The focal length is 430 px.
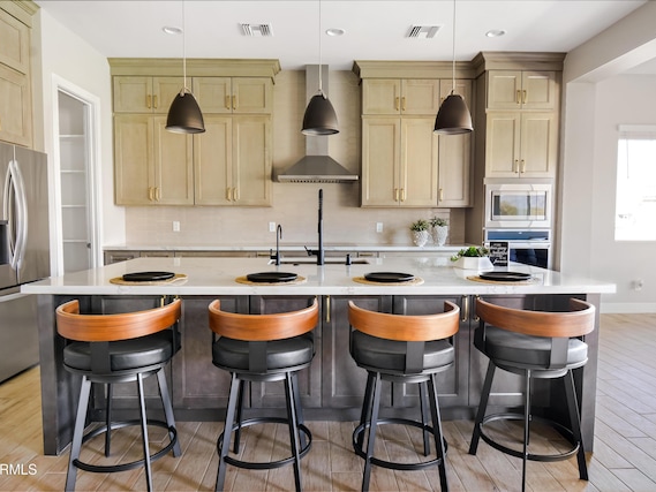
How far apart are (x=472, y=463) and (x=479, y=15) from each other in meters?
3.38

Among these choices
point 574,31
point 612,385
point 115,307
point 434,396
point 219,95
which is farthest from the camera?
point 219,95

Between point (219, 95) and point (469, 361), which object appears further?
point (219, 95)

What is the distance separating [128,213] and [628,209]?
6.14 m

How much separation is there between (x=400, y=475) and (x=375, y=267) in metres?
1.16

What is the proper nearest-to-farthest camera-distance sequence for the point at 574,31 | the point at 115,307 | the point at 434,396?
the point at 434,396 → the point at 115,307 → the point at 574,31

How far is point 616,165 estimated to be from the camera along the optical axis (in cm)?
531

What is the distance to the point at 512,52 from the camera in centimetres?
436

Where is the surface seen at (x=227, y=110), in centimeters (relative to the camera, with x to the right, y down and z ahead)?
(-108, -146, 459)

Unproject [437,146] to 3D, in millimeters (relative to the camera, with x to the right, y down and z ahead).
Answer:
(1192, -1081, 4676)

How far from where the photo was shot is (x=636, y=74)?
5208 millimetres

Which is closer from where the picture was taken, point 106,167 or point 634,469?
point 634,469

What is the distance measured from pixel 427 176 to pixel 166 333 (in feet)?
11.4

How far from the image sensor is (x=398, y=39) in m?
4.05

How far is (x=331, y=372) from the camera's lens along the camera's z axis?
2.38 meters

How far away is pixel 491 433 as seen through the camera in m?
2.40

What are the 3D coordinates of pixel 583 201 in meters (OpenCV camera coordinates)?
(2.65, -0.47, 4.46)

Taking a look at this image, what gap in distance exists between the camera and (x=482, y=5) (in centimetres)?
341

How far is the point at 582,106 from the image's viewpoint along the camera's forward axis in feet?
14.4

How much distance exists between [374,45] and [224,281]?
3.10 metres

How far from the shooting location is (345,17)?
3625mm

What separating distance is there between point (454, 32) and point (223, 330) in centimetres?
345

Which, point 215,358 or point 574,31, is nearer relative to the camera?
point 215,358
